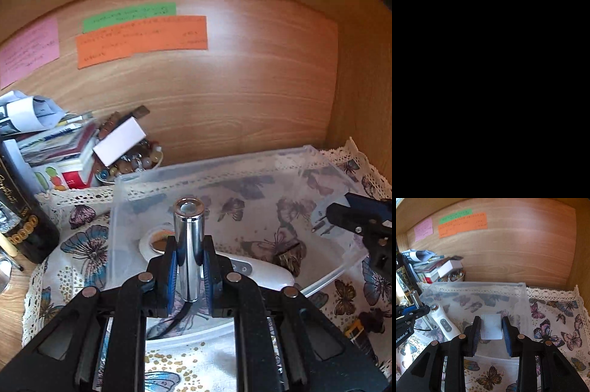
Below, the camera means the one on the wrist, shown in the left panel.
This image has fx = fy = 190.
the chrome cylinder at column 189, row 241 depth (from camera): 9.4cm
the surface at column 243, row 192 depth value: 26.1cm
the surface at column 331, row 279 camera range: 8.8cm
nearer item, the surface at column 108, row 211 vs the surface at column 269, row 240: the surface at column 269, row 240
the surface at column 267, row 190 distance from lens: 26.3cm
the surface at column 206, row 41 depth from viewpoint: 21.5cm
